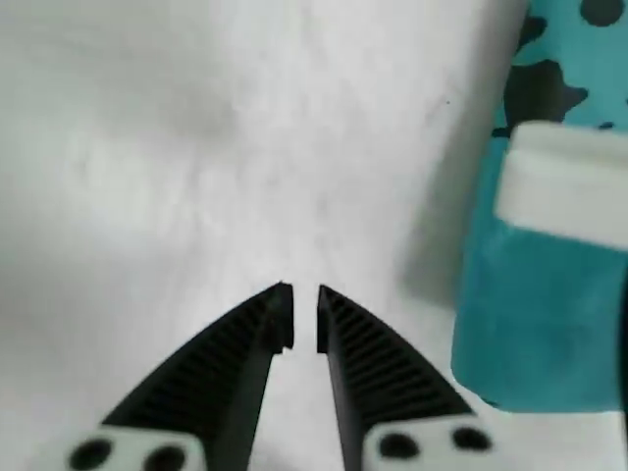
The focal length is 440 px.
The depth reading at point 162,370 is 9.3cm.
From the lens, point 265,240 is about 17.4cm away.
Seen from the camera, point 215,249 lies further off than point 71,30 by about 3.6cm.
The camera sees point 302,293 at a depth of 18.6cm.
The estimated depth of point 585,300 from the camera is 14.5cm.
